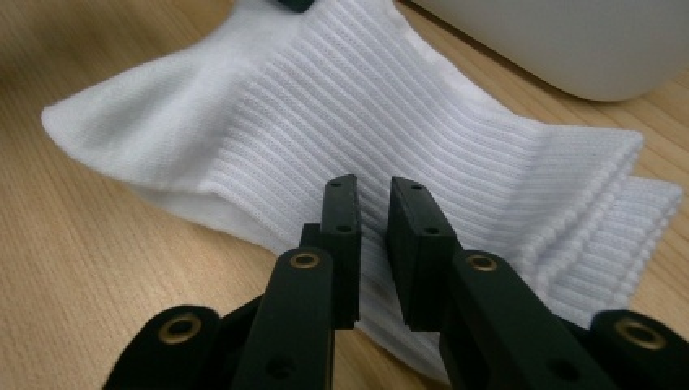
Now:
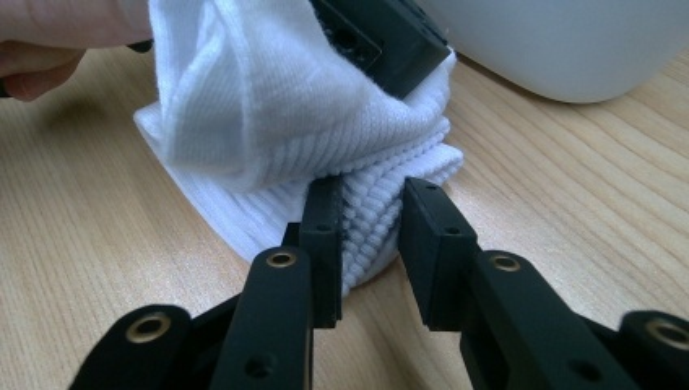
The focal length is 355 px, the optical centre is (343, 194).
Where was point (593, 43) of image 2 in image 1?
[627, 44]
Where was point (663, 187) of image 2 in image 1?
[676, 180]
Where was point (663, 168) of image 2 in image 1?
[676, 163]
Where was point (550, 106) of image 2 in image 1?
[573, 103]
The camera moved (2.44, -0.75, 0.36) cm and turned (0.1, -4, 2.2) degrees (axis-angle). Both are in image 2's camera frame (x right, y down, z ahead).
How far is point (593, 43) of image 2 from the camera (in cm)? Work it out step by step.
Match in image 1: (627, 44)
Lens distortion: small
Corrected for the turn = (627, 44) rotated by (-0.1, 4, -2.2) degrees = (663, 24)
Parallax in x = 663 - 593 = 70 px
Pixels from centre = 663 - 343 = 320 px
Depth = (focal length * move right - pixels from centre * move ahead) / parallax = (355 * 2.44 - 320 * 0.36) / 70 = (866.2 - 115.2) / 70 = 751 / 70 = 10.7 cm
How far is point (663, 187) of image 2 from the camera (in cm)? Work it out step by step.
Match in image 1: (676, 180)
Lens distortion: small
Corrected for the turn = (676, 180) rotated by (-0.1, 4, -2.2) degrees = (725, 165)
Parallax in x = 725 - 663 = 62 px
Pixels from centre = 725 - 343 = 382 px
Depth = (focal length * move right - pixels from centre * move ahead) / parallax = (355 * 2.44 - 382 * 0.36) / 62 = (866.2 - 137.52) / 62 = 728.68 / 62 = 11.8 cm
